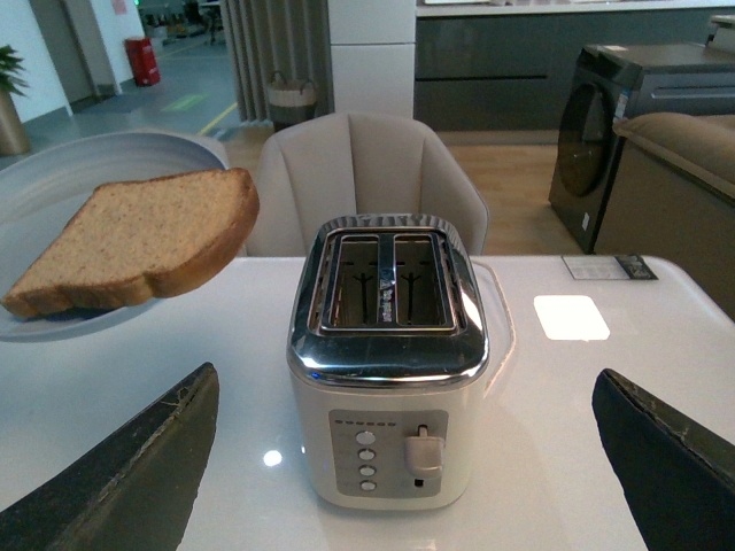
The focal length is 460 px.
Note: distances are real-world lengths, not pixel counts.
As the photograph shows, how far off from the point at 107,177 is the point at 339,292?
212mm

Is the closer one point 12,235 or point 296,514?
point 12,235

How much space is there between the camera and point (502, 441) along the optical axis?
47.8 cm

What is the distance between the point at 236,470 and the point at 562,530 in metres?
0.310

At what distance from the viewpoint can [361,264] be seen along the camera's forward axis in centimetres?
47.4

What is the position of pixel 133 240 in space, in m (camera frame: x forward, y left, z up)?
(0.273, 0.140, 0.024)

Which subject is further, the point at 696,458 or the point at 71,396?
the point at 71,396

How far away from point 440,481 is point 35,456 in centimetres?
42.3

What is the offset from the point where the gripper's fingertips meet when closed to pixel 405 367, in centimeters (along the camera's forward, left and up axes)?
(20.9, -1.8, -3.7)

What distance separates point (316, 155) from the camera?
3.035 ft

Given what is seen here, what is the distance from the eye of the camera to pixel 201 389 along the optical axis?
0.090 meters

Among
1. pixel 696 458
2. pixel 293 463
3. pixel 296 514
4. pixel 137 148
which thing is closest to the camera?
pixel 696 458

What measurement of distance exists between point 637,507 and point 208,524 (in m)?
0.419

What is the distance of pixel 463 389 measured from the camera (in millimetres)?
313

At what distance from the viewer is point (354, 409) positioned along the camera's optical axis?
0.319 m

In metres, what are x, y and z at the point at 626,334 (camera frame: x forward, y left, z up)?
(0.621, -0.354, -0.074)

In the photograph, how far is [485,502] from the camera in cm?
42.1

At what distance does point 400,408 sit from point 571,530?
222 millimetres

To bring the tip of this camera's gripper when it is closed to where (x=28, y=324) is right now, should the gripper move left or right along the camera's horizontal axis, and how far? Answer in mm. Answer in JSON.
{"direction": "left", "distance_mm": 206}

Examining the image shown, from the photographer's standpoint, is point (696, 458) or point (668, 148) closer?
point (696, 458)

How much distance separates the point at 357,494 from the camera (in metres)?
0.384

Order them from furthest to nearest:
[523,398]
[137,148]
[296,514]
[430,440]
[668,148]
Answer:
[668,148] → [523,398] → [296,514] → [137,148] → [430,440]

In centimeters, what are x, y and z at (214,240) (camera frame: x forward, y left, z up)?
(25.1, 8.4, 2.2)

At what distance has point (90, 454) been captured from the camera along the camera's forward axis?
2.80 inches

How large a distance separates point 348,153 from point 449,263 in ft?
1.939

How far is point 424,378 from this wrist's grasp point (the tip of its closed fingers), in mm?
212

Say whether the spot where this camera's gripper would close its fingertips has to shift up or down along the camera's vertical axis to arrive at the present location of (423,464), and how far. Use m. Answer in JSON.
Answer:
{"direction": "down", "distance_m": 0.108}
